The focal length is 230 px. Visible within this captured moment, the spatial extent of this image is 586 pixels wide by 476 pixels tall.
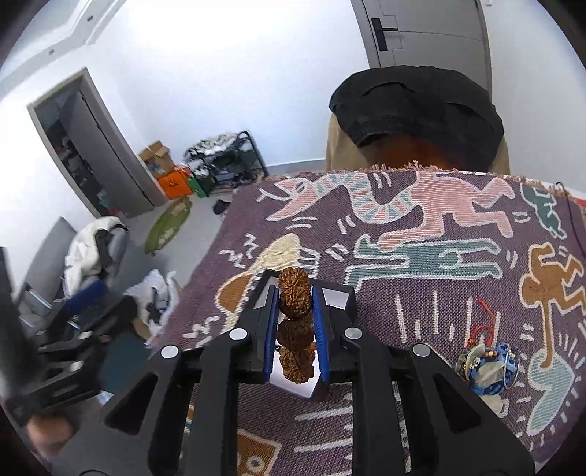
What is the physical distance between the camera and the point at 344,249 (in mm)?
312

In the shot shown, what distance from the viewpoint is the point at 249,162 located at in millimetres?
1767

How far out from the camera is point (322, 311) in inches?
3.81

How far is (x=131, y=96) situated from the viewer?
4.943ft

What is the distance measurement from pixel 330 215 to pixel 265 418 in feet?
1.02

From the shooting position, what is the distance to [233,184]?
1.86m

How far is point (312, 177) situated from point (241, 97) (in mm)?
1484

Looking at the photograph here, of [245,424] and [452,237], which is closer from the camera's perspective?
[245,424]

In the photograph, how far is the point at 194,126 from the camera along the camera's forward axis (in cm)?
174.6

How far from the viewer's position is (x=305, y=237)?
1.158ft

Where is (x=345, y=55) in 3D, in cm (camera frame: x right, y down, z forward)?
(33.2, -114.3, 107.3)

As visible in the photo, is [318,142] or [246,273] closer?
[246,273]

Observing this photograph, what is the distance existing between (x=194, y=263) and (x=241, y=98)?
1.31m

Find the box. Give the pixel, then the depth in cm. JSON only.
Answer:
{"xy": [339, 297], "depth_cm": 21.6}

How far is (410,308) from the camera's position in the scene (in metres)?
0.23

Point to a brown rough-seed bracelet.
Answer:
[294, 292]

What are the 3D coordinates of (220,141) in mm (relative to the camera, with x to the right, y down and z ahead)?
(-582, -748, 1629)

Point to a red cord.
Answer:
(490,318)

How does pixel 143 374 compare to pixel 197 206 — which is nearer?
pixel 143 374

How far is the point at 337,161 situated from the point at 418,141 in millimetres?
214
